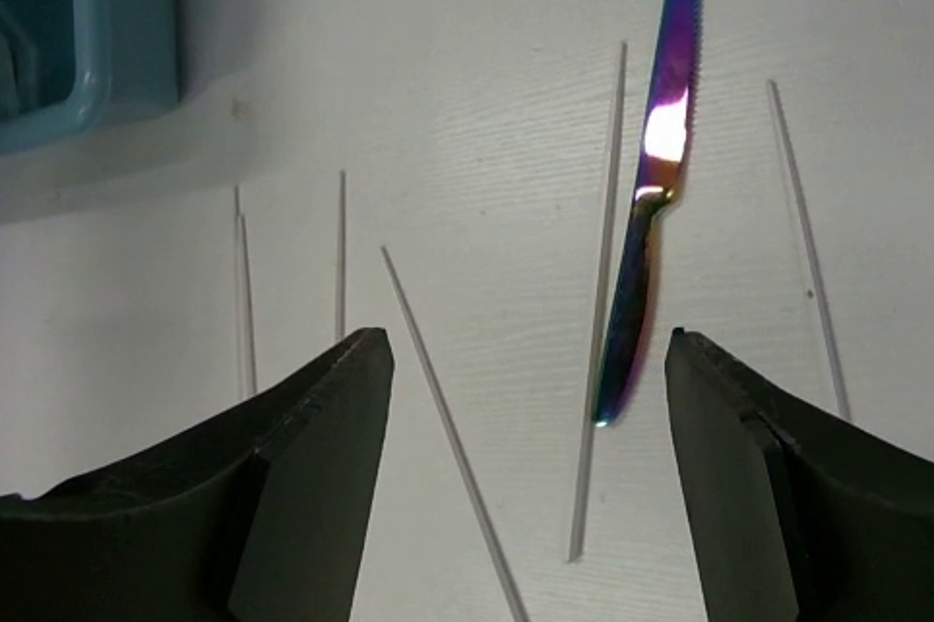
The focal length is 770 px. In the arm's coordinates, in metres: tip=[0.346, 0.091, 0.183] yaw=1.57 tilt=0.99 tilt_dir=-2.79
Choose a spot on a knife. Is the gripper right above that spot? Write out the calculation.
Knife: at (653, 167)
Spot straight below the gripper: (743, 309)
Error right in the picture ≈ -0.036 m
Error up in the picture ≈ 0.060 m
Picture right, in the arm's axes = (cos(yaw), sin(yaw)) = (cos(1.57), sin(1.57)) = (0.001, 1.000)
Picture up, in the arm's axes = (-sin(yaw), cos(yaw)) = (-1.000, 0.001)
Move = error right × picture right + error up × picture up = -0.036 × (0.001, 1.000) + 0.060 × (-1.000, 0.001) = (-0.060, -0.036) m
New position = tip + move = (0.346, 0.091) + (-0.060, -0.036) = (0.286, 0.055) m
Distance to move = √((-0.060)² + (-0.036)²) = 0.070 m
Lined up (within 0.02 m)? 0.070 ≥ 0.02, so no
